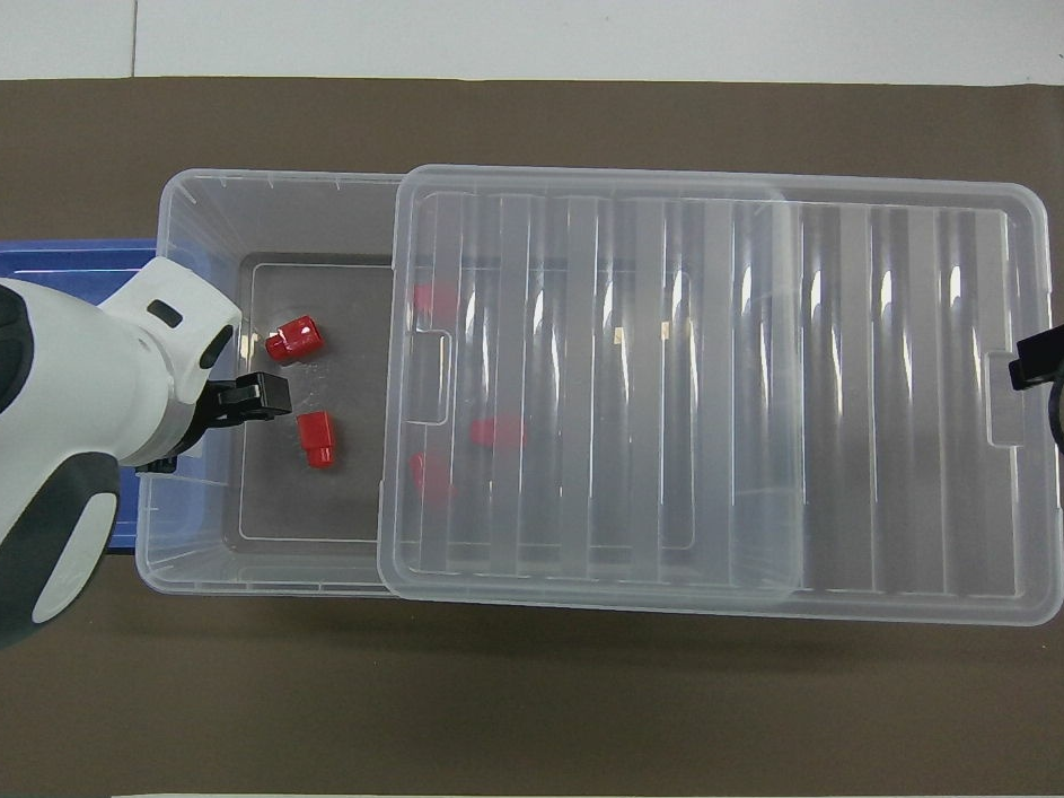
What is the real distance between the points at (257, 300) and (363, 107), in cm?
25.5
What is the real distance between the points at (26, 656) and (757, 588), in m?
0.737
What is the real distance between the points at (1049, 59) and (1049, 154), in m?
0.122
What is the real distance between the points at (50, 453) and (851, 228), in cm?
66.8
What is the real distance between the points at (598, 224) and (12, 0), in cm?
75.8
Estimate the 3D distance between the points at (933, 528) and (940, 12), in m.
0.643
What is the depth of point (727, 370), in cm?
68.1
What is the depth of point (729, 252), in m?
0.693
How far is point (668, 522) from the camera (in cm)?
66.4
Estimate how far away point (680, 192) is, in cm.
70.1
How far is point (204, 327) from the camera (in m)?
0.466
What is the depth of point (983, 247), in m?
0.688
